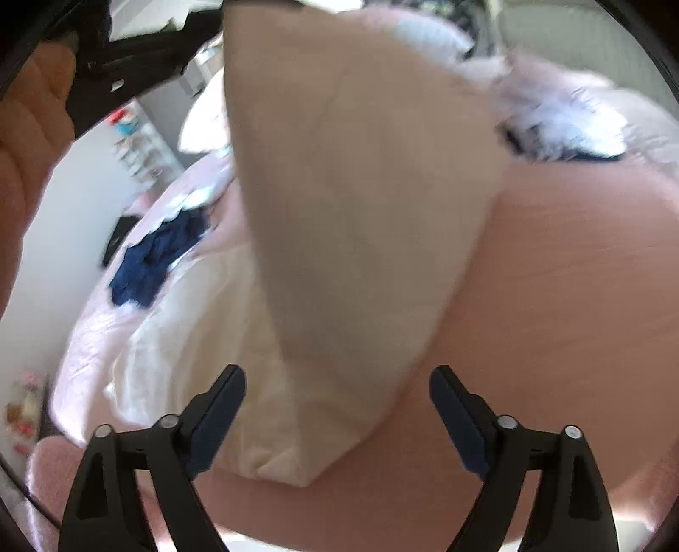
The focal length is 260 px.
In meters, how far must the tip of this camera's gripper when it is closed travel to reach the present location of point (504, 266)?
0.112

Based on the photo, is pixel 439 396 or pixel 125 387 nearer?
pixel 439 396

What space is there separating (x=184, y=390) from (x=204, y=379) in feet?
0.075

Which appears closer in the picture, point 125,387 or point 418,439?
point 418,439

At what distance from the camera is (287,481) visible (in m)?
0.106

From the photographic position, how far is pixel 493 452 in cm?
5.6

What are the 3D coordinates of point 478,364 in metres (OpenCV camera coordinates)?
(0.067, 0.034, 0.110)

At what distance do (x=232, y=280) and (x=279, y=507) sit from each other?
0.182 metres

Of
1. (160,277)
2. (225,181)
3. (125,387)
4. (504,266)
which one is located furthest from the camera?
(225,181)

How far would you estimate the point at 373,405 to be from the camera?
0.119 meters

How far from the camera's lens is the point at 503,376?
0.101 meters

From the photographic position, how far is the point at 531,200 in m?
0.157

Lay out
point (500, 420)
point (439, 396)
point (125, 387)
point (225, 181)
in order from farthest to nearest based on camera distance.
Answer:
point (225, 181) > point (125, 387) > point (439, 396) > point (500, 420)

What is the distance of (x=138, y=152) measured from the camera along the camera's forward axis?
5.474 ft

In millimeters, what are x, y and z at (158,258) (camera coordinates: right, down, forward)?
(-272, -54, 328)

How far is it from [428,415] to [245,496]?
0.106 metres

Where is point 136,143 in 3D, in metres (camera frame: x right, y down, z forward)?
(-1.950, -1.455, 1.640)

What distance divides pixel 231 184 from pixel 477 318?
0.424m

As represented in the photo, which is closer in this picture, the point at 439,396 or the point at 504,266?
the point at 439,396

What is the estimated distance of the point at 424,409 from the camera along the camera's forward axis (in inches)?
4.33

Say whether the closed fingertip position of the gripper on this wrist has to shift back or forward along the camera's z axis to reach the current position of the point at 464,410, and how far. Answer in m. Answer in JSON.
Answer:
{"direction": "back", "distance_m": 0.056}

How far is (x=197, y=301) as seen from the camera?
222 millimetres

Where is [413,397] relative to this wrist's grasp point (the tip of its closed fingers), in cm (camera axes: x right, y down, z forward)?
(3.5, 1.3, -1.4)

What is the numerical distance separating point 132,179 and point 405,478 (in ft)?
8.667

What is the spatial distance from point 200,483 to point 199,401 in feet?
0.306

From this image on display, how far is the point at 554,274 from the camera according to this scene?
11.8 centimetres

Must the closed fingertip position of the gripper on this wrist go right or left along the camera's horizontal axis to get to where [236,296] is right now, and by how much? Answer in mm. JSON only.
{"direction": "left", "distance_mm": 85}
